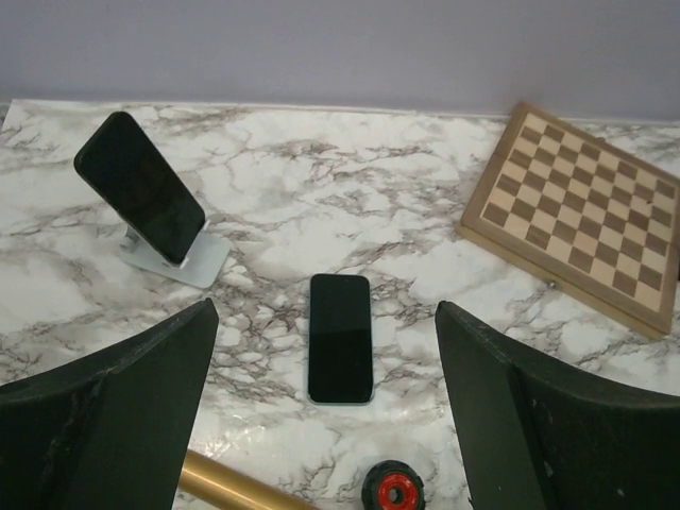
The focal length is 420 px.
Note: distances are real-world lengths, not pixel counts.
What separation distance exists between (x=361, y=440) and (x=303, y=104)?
0.473 meters

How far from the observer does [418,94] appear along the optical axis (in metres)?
0.639

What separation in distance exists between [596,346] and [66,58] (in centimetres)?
75.9

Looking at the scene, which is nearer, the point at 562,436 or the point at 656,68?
the point at 562,436

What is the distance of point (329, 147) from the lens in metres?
0.596

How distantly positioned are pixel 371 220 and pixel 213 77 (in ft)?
0.979

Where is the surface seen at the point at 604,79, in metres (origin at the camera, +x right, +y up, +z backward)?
(0.414, 0.287, -0.652)

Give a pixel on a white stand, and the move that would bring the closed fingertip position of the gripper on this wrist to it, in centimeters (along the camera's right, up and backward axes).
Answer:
(206, 262), offset (-14.9, 1.5, -32.6)

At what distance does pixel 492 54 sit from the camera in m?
0.590

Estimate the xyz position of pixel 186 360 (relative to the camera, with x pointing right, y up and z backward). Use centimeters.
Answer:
(-4.6, -3.0, -12.3)

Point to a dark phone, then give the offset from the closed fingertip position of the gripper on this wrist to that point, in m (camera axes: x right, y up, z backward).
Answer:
(140, 185), offset (-0.177, 0.086, -0.226)

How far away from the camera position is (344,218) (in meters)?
0.542

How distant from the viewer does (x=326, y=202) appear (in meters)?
0.549

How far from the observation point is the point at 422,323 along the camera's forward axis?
488 millimetres

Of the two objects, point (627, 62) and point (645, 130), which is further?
point (645, 130)

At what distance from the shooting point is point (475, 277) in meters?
0.529

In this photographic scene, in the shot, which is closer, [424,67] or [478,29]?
[478,29]

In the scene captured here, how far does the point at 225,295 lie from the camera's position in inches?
18.47

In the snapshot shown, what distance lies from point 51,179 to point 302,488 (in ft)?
1.521
